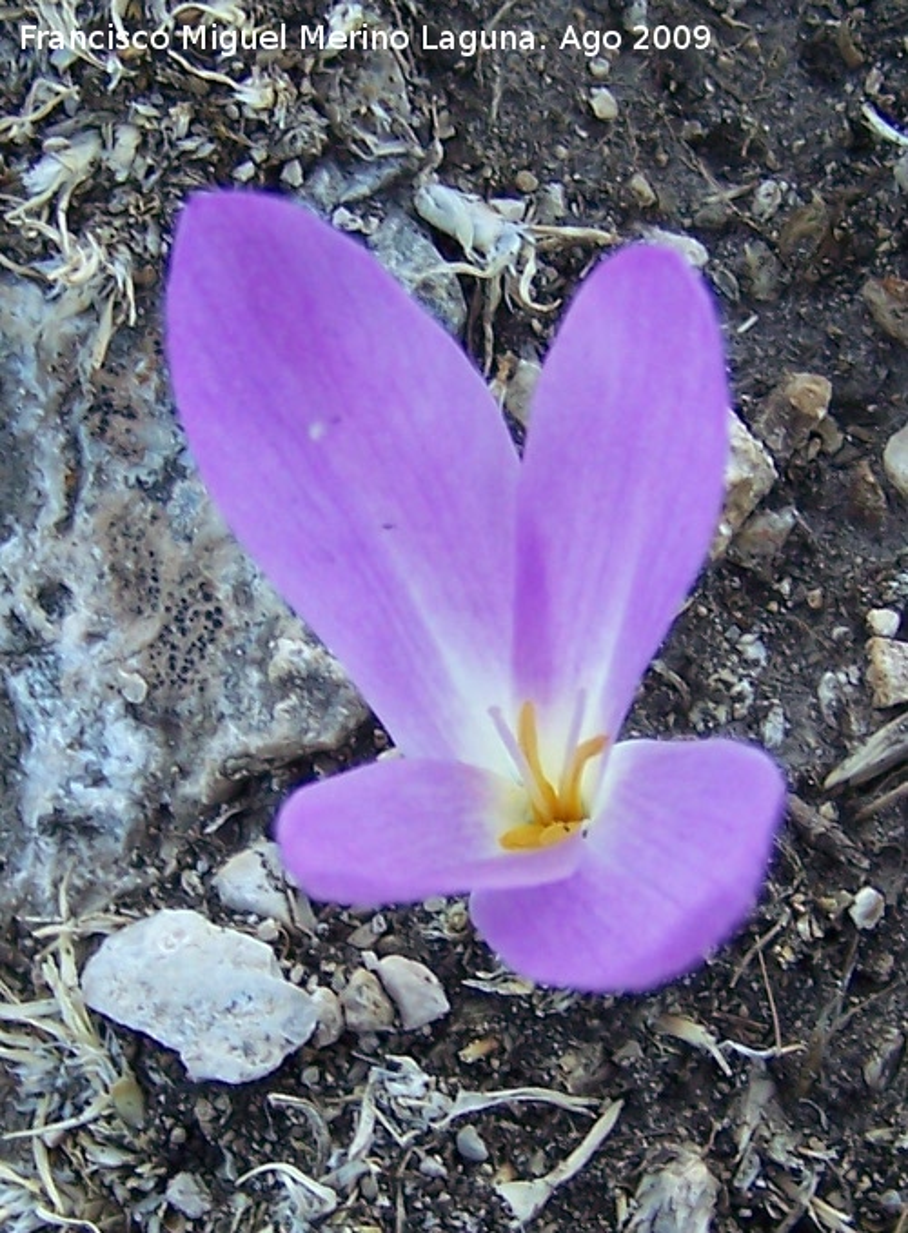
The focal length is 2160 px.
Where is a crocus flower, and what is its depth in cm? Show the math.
Pixel: (483, 585)
Endpoints: (304, 209), (663, 977)
Size in the image = sqrt((663 - 304)^2 + (977 - 209)^2) = 848 px
Real size ≈ 5.0 cm
Depth = focal length * real size / size in the image = 2160 * 5.0 / 848 = 12.7 cm
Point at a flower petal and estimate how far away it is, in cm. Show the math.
Pixel: (347, 460)
Endpoints: (217, 193), (494, 743)
Size in the image = sqrt((494 - 217)^2 + (743 - 193)^2) = 616 px
Real size ≈ 3.7 cm
Depth = focal length * real size / size in the image = 2160 * 3.7 / 616 = 13.0 cm
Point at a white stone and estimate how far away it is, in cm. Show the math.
Pixel: (200, 996)
Endpoints: (97, 952), (307, 1039)
Size in the image = sqrt((307 - 97)^2 + (1039 - 952)^2) = 227 px
Real size ≈ 1.8 cm
Depth = focal length * real size / size in the image = 2160 * 1.8 / 227 = 17.1 cm
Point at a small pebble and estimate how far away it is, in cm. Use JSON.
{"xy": [255, 883], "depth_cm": 17.0}
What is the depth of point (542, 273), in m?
0.185
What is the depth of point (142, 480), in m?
0.176
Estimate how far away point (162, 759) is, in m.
0.173
